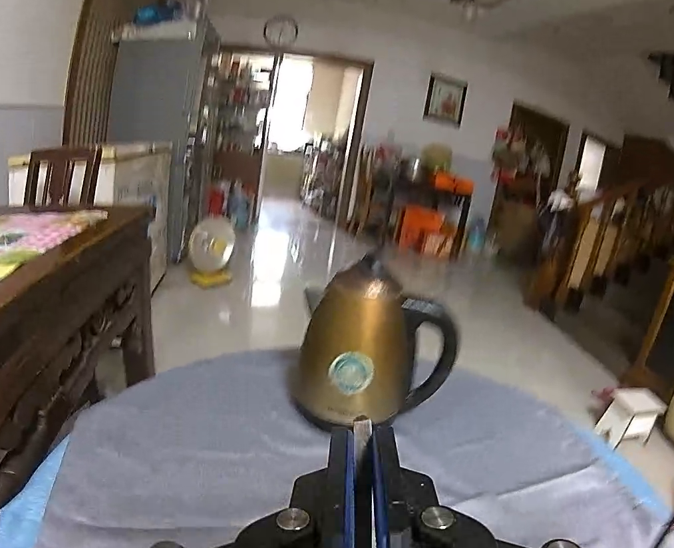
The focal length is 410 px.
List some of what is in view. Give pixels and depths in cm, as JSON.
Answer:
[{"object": "brass kettle", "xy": [356, 363], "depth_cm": 49.4}, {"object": "grey-clothed table", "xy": [197, 463], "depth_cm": 42.0}]

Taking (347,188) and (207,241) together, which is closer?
(207,241)

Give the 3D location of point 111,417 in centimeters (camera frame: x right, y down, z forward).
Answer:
(-30.3, 17.9, 45.8)

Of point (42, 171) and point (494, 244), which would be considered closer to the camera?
point (42, 171)

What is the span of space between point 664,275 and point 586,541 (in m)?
3.241

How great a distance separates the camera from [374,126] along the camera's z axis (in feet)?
14.544

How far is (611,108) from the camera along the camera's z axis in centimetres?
451.0

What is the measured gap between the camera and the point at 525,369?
2.068 m

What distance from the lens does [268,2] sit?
3769 millimetres

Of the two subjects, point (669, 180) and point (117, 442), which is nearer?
point (117, 442)

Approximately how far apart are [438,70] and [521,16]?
4.140 feet

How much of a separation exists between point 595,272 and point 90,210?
349.4 centimetres

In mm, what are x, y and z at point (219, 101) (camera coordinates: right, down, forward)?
(-1284, -1930, 4108)

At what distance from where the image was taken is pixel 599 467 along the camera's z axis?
481 mm

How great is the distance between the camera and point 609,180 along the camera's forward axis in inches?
194.06

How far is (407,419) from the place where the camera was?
1.850 feet

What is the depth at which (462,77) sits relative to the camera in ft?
14.173

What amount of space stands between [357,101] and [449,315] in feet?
14.096
